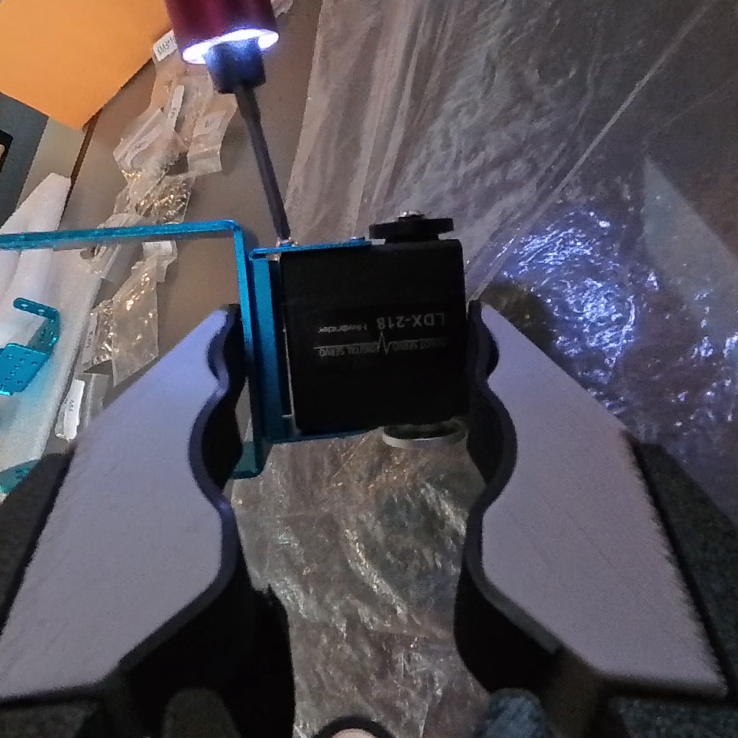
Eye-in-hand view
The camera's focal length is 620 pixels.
I need to know if the surface at <575, 480> is closer than 20 cm to the camera. Answer yes or no. Answer: yes
I need to know if the surface at <542, 282> is closer than 10 cm to the camera. Answer yes or no. Answer: no
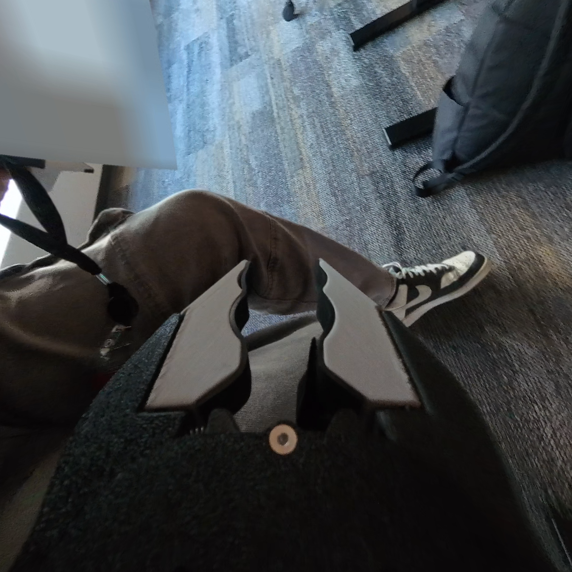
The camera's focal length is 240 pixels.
I need to know if the surface at <457, 534> is closer than 8 cm to the camera. Answer yes or no. Answer: yes
I need to know if the surface at <109, 188> is closer than 60 cm to the camera. Answer yes or no. Answer: no
